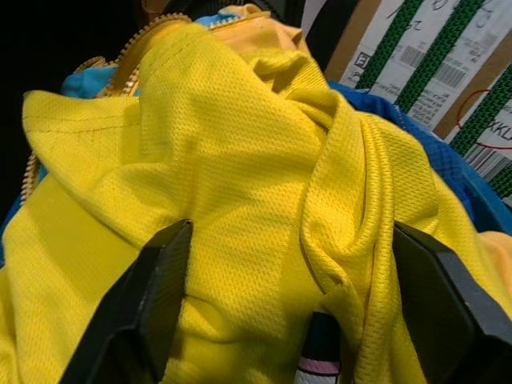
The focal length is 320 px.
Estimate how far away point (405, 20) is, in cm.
27.8
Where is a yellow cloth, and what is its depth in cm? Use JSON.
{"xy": [292, 183], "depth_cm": 10.3}
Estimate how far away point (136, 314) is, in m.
0.068
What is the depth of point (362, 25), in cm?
30.3
